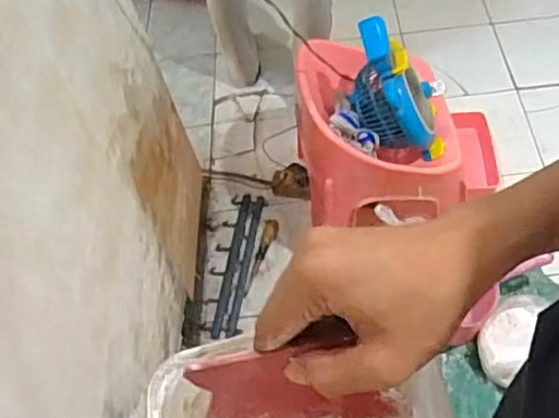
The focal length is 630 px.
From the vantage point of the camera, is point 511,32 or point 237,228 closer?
point 237,228

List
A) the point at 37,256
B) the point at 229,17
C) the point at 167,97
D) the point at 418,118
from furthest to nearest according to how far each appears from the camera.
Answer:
the point at 229,17 → the point at 167,97 → the point at 418,118 → the point at 37,256

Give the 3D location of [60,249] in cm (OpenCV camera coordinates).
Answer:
(-27.5, 4.8, 87.6)

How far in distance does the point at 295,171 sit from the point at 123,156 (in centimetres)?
71.8

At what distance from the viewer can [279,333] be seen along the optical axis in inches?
13.20

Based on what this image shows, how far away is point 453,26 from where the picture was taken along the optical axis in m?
2.018

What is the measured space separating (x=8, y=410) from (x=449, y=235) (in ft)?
1.893

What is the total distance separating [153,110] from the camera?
1.332 m

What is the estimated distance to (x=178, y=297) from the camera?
4.582 feet

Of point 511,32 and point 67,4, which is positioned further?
point 511,32

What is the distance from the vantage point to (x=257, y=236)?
168.3cm

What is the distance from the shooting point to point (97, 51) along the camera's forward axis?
1.067m

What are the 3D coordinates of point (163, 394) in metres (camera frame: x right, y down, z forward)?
(-0.066, 0.108, 0.407)

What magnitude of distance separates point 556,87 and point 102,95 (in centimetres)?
133.0

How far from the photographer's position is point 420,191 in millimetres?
1405

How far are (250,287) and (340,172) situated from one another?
1.455 ft

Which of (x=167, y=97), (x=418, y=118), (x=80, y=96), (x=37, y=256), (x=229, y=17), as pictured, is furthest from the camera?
(x=229, y=17)

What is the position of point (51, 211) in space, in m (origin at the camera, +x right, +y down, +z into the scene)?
(-0.279, -0.001, 0.850)

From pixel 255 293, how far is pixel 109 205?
65.4 centimetres

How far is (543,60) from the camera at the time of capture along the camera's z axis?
1.831m

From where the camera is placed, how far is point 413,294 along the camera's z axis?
30.7cm

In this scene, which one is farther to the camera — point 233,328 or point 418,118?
point 233,328

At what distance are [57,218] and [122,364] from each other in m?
0.309
